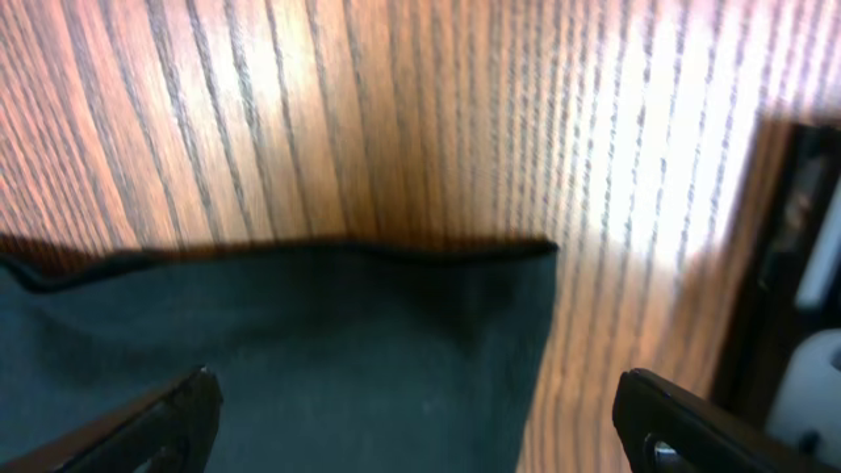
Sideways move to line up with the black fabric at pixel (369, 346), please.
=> 1.7 cm to the left to line up with the black fabric at pixel (369, 346).
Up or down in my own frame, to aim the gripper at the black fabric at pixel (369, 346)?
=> In the gripper frame, the vertical direction toward the black fabric at pixel (369, 346) is down.
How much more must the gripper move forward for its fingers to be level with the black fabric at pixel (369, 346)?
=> About 4.8 cm, forward only.
